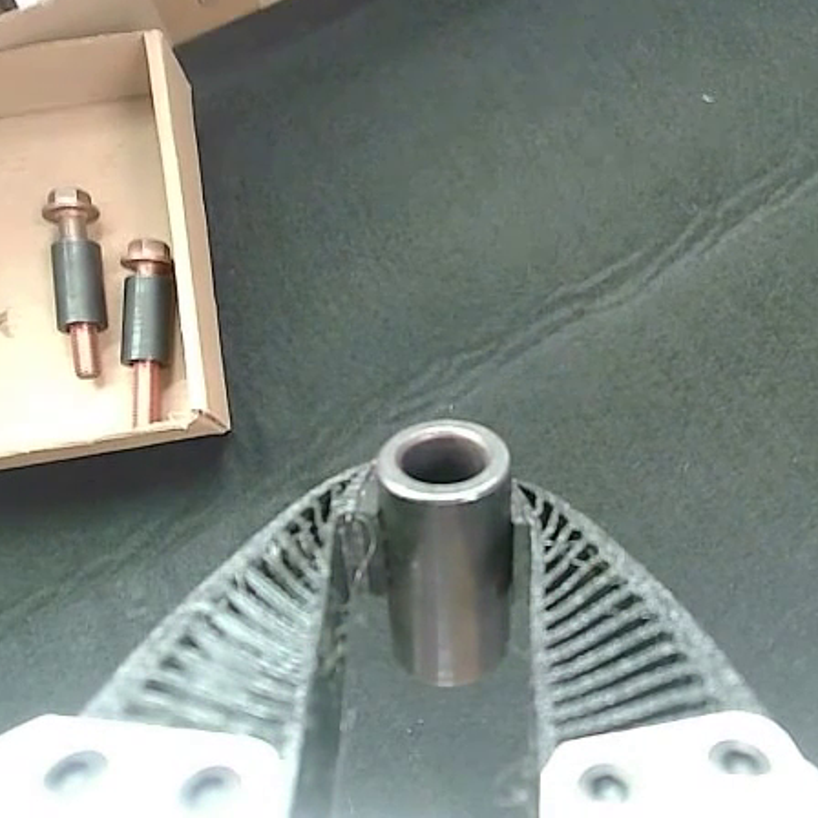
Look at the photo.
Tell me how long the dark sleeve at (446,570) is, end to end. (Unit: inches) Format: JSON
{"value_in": 1.6}
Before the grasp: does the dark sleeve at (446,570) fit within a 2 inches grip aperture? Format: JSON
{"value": true}
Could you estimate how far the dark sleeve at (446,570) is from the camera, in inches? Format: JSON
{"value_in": 4.7}
